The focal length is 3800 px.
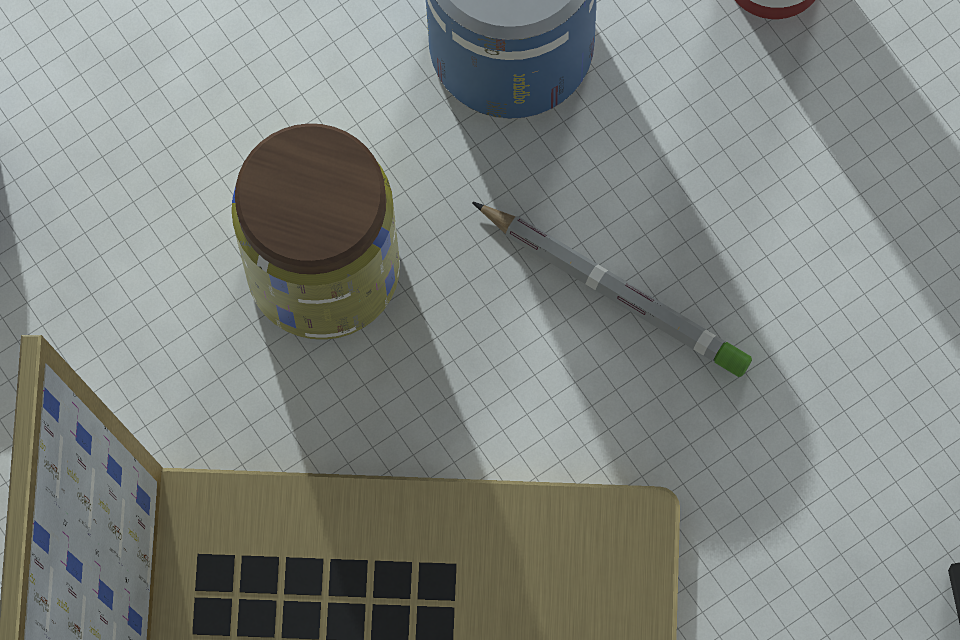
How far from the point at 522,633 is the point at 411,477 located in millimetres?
84

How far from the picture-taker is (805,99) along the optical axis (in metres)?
1.693

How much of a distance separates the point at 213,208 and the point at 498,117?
13.3cm

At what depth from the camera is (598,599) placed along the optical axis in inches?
63.74

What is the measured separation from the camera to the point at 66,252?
167.8cm

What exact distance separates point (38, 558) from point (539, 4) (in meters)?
0.331

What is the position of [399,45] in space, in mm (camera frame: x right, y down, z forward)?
(-36, -123, 1702)

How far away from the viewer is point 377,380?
1.660 metres

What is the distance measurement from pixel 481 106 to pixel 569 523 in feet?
0.631

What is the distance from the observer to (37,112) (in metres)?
1.696

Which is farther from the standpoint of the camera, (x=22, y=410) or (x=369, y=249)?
(x=369, y=249)

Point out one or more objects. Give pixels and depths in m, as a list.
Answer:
- jar (316,231): 1.565 m

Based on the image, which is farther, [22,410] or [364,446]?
[364,446]

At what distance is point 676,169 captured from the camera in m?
1.685

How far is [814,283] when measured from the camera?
1.669m

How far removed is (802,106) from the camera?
1.692 m

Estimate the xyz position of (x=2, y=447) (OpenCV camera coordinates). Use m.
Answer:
(-0.208, 0.055, 1.653)

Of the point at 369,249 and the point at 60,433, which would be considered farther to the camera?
the point at 369,249
